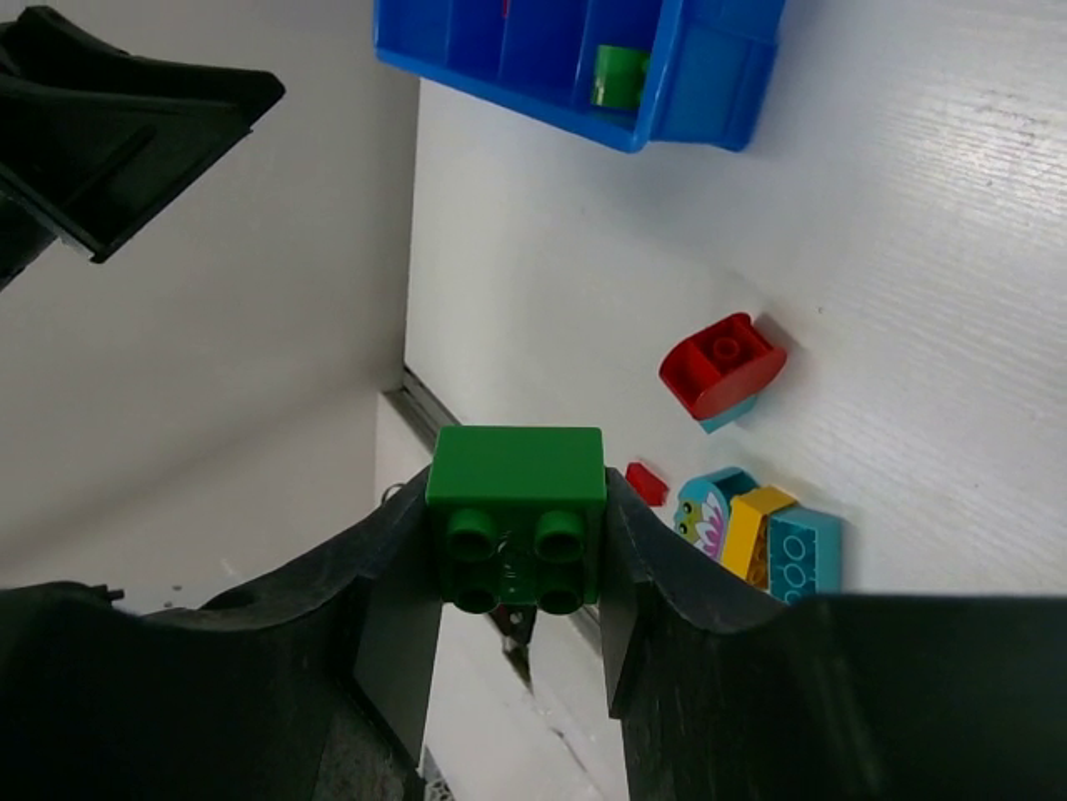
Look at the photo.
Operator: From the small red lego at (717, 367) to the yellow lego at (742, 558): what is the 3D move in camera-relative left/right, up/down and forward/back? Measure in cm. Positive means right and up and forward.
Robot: (2.0, -10.7, 2.1)
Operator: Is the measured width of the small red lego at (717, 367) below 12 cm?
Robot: Yes.
